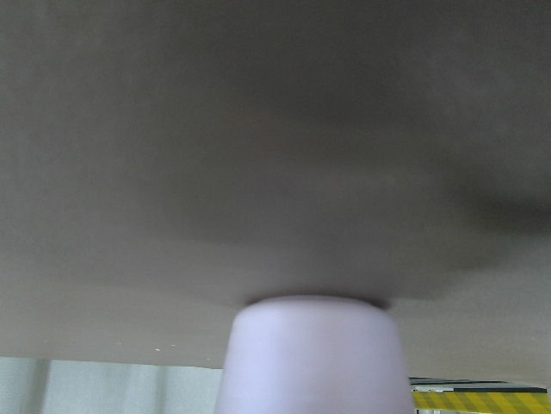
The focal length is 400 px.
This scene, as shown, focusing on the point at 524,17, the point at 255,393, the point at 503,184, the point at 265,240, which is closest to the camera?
the point at 524,17

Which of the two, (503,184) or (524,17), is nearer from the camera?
(524,17)

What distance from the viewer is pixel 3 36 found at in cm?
3.4

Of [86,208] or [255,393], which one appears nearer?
[86,208]

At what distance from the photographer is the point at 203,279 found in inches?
4.22

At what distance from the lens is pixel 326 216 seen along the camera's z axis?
0.217ft

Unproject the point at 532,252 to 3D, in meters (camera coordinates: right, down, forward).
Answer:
(0.051, 0.008, 0.079)

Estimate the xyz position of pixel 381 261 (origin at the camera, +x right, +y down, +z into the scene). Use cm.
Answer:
(2.3, 1.1, 8.7)

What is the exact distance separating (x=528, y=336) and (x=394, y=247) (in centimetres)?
14.9

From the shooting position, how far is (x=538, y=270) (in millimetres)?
90

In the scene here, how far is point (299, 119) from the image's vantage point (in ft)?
0.141

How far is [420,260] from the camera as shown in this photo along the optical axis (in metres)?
0.086

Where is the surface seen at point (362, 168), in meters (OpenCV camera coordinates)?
(0.011, -0.005, 0.052)

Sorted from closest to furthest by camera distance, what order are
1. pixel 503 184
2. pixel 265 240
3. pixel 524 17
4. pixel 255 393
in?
pixel 524 17, pixel 503 184, pixel 265 240, pixel 255 393

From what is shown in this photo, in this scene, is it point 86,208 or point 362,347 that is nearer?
point 86,208

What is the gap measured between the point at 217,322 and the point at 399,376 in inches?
3.34

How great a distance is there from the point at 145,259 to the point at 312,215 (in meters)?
0.046

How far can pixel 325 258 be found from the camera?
0.087 m

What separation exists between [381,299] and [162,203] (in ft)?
0.269

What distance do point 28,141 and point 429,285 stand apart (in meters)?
0.095

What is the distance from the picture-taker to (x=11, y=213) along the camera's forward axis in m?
0.070

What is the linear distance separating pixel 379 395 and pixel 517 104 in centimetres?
8.6

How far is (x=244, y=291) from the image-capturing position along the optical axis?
11.9 cm
